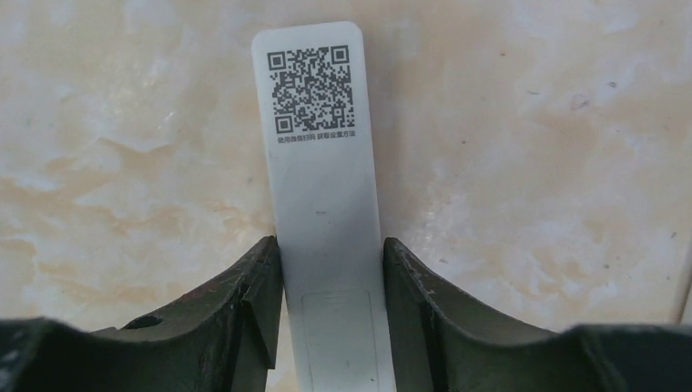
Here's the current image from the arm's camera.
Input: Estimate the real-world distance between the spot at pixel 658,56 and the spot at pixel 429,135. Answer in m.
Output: 0.09 m
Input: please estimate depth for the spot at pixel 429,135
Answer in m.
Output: 0.15 m
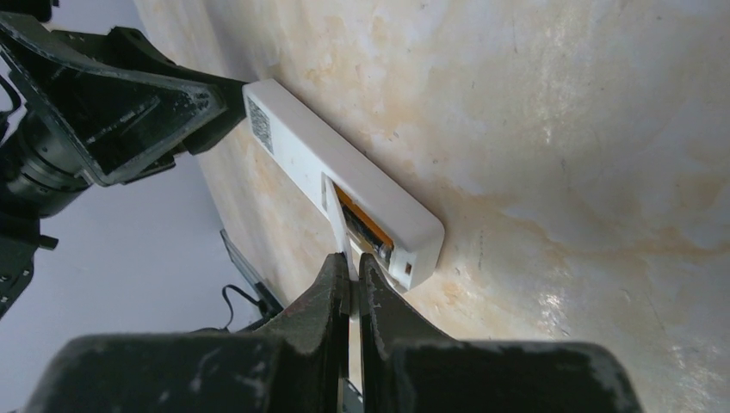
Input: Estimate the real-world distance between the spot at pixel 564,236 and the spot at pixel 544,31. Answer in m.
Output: 0.05 m
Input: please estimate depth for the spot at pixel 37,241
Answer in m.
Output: 0.28 m
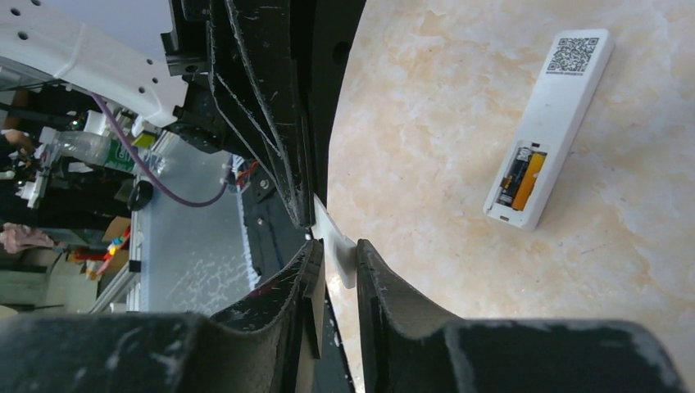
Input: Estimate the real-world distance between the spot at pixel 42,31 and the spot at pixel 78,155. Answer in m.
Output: 0.49 m
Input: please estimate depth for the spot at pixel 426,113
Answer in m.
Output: 0.36 m
